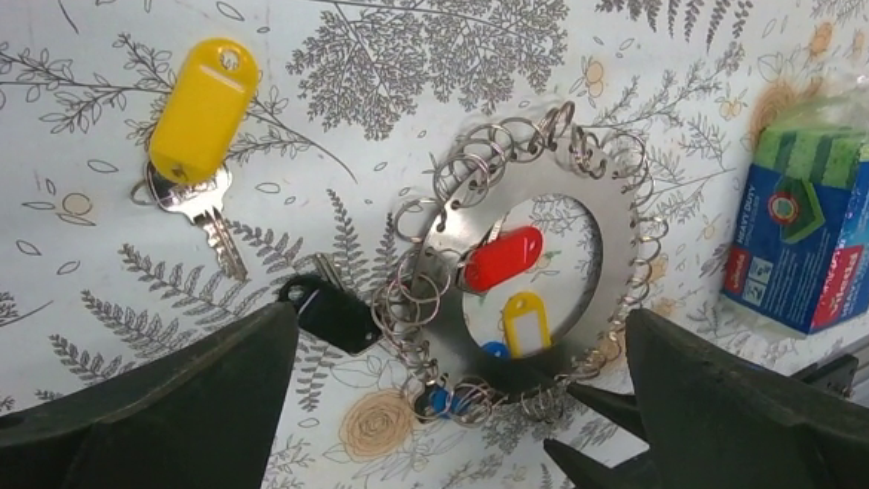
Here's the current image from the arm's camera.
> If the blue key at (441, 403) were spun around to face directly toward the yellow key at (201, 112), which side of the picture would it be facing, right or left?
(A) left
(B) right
(A)
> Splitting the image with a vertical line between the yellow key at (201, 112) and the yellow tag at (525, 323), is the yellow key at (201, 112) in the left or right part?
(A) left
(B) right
(A)
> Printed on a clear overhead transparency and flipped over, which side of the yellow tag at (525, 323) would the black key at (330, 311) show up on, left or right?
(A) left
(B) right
(B)
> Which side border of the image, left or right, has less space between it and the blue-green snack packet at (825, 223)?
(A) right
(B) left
(A)
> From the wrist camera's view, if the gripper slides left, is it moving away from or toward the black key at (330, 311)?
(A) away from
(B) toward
(B)
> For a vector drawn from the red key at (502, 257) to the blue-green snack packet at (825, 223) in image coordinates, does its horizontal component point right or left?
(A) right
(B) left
(A)
